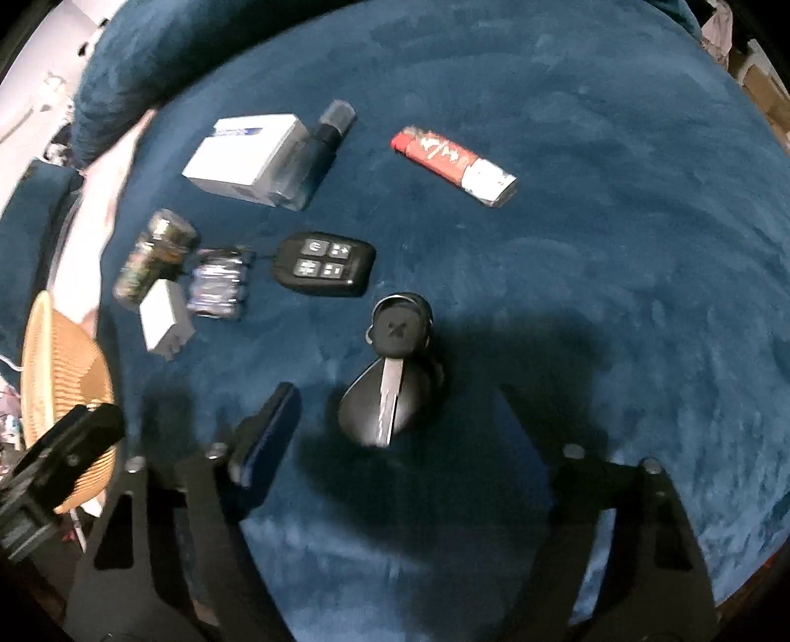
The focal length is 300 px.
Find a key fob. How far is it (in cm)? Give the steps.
Position in the image: (316, 263)
Endpoints: (317, 295), (329, 234)
Size in the image = √((329 − 317)² + (295 − 234)²) = 62 px
True size ≈ 3.4 cm
Distance = focal length × true size ÷ size in the image = 300 × 3.4 ÷ 62 = 16.5 cm
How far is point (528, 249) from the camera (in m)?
0.14
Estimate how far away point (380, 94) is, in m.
0.20
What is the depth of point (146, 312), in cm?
18.9
